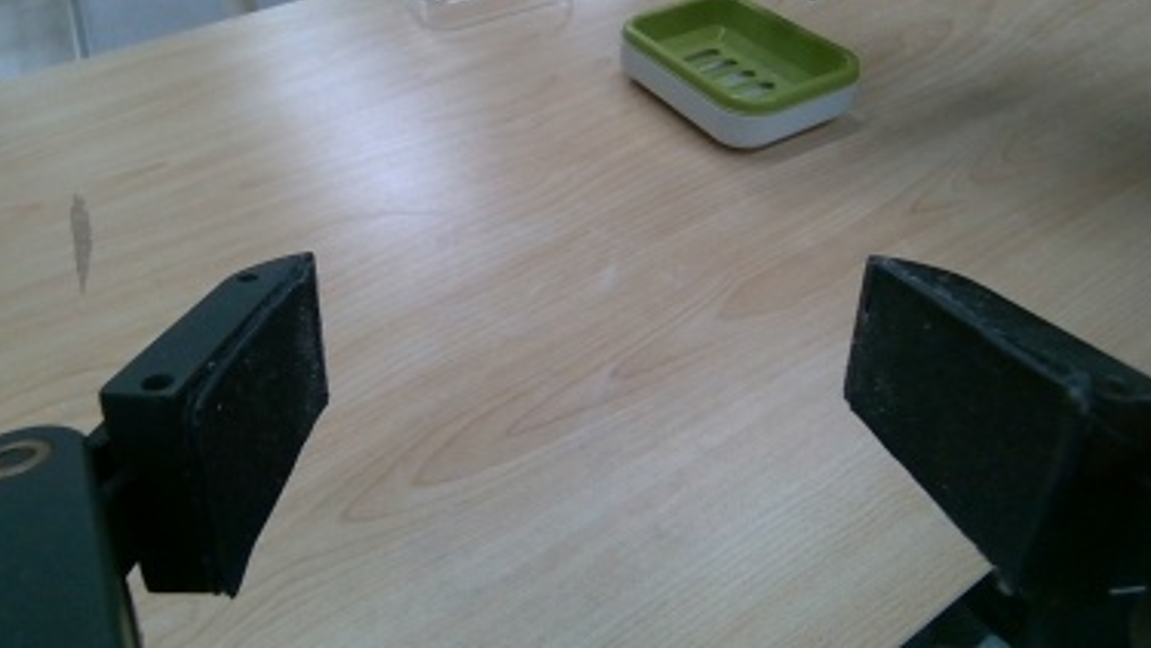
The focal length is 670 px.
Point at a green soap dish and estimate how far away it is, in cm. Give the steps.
Pixel: (778, 62)
Edges: (632, 20), (830, 118)
Apparent size = √((830 − 632)² + (118 − 20)²) = 221 px
Real size ≈ 13.8 cm
Depth = focal length × real size / apparent size = 670 × 13.8 / 221 = 41.8 cm
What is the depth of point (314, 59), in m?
0.494
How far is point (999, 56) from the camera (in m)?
0.430
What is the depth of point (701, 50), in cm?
44.0
